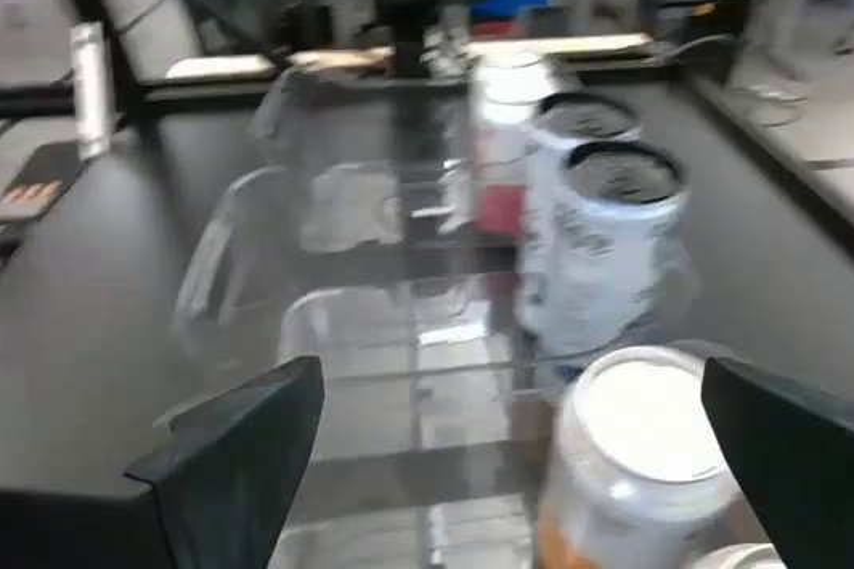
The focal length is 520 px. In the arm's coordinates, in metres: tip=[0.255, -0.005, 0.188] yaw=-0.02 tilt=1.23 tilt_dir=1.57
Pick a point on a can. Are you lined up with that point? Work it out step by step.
Can: at (641, 489)
Spot straight below the gripper: below the image
Offset right in the image ≈ 0.045 m
Offset up in the image ≈ 0.015 m
Image right, in the arm's axes = (cos(yaw), sin(yaw)) = (cos(-0.02), sin(-0.02)) = (1.000, -0.020)
Image up, in the arm's axes = (-sin(yaw), cos(yaw)) = (0.020, 1.000)
Move = offset right · image right + offset up · image up = 0.045 · (1.000, -0.020) + 0.015 · (0.020, 1.000) = (0.045, 0.014) m
New position = tip + move = (0.255, -0.005) + (0.045, 0.014) = (0.300, 0.009) m
Length of the move = √(0.045² + 0.014²) = 0.047 m
Lined up (within 0.02 m)? 0.047 ≥ 0.02, so no
